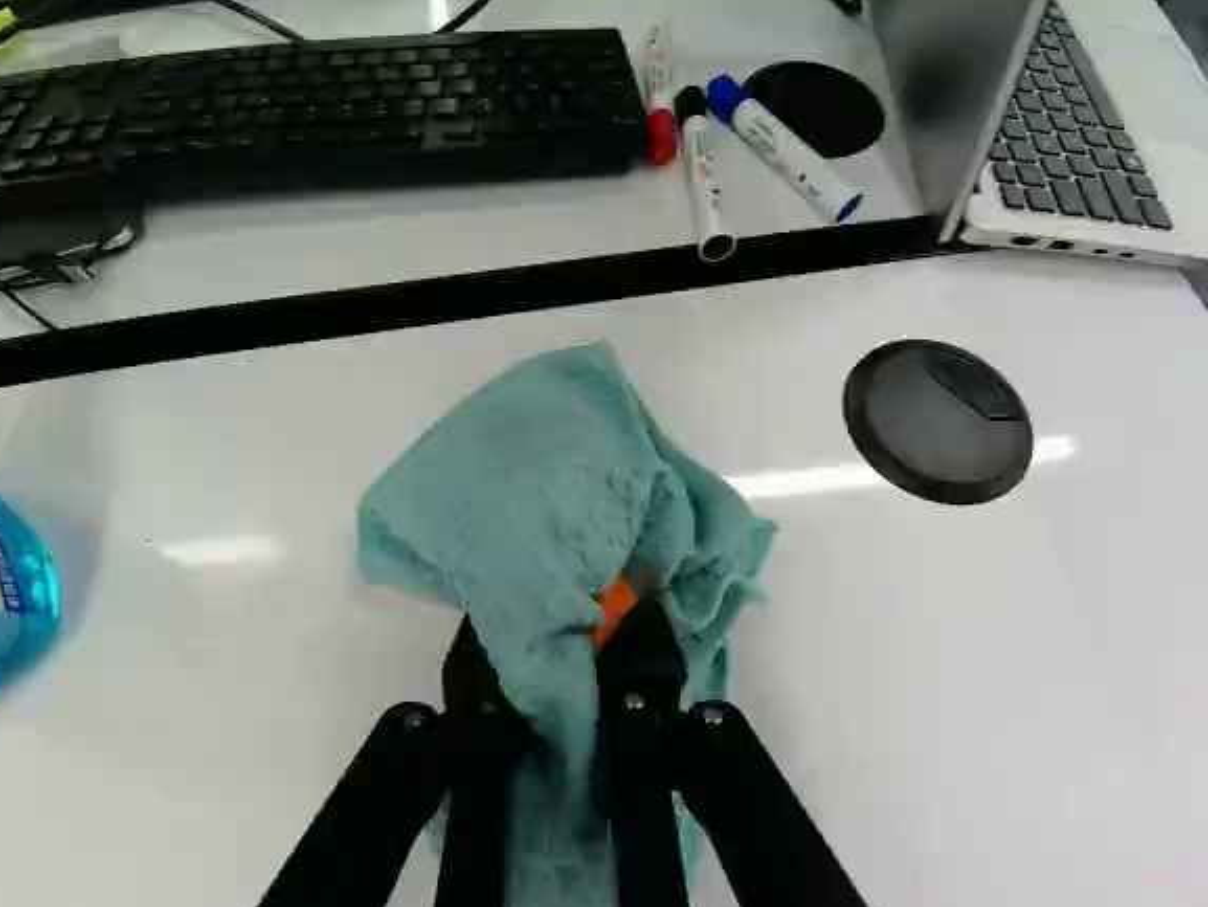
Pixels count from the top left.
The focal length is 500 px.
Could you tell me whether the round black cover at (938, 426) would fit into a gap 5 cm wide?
no

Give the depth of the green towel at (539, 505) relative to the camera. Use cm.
12.1 cm.

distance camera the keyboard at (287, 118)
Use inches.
The keyboard at (287, 118) sits about 10.5 in away.

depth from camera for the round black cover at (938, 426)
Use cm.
Maybe 23.8 cm.

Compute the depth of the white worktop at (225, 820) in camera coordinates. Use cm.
Approximately 18.5 cm.

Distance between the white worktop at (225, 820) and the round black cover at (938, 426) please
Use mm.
My estimate is 349 mm.

